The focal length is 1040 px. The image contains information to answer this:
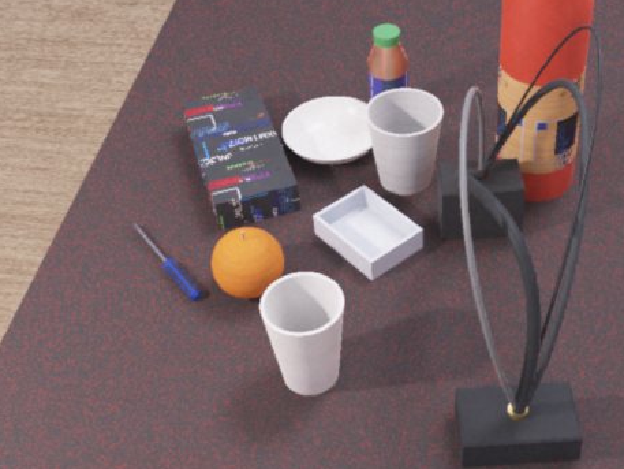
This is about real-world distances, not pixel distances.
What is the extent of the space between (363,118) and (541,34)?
302mm

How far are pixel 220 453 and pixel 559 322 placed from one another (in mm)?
319

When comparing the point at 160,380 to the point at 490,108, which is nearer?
the point at 160,380

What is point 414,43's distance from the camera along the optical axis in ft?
4.48

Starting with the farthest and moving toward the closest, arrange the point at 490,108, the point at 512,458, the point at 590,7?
the point at 490,108, the point at 590,7, the point at 512,458

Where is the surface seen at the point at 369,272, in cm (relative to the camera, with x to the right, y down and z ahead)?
(5.9, 3.9, 106.4)

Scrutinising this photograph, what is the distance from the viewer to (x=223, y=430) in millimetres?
953

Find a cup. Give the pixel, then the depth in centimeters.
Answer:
(404, 152), 110.1 centimeters

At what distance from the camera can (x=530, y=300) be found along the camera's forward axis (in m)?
0.81

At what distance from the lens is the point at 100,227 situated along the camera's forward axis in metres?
1.16

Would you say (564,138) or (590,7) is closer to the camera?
(590,7)

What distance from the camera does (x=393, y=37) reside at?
45.60 inches

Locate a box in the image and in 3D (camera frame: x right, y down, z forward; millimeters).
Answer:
(240,157), at (-79, -85, 1162)

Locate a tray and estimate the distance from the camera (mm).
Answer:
[367,231], 1115 mm

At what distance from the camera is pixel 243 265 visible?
40.11 inches

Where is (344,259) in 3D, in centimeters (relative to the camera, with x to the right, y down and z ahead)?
(3.4, 2.6, 109.3)

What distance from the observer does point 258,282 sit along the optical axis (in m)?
1.02

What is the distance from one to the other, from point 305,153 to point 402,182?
13.1cm

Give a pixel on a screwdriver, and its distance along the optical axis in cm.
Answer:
(175, 271), 108.4 cm

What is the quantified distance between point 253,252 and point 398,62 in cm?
30.5

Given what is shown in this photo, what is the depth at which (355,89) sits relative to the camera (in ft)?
4.27
